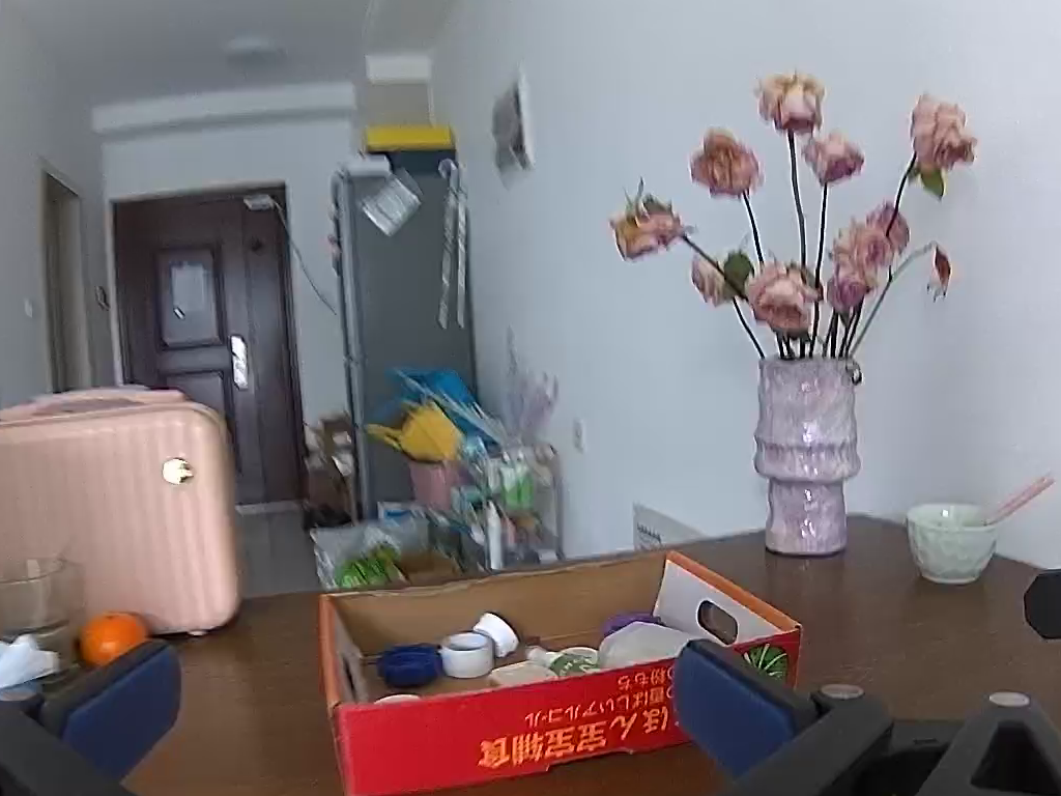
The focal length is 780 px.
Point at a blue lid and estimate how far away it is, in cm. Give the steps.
Position in the image: (409, 663)
Edge pixels: (377, 671), (443, 664)
Size in the image = √((443 - 377)² + (671 - 664)²) = 66 px
Physical size ≈ 5.5 cm
Depth = focal length × physical size / size in the image = 780 × 5.5 / 66 = 65.0 cm
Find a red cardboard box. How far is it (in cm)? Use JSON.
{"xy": [539, 744], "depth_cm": 46.7}
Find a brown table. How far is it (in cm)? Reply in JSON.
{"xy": [249, 698], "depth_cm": 61.4}
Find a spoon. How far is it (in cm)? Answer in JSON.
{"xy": [1024, 499], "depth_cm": 63.8}
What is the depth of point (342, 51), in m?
3.834
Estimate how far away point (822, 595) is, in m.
0.732
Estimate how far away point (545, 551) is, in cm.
248.5
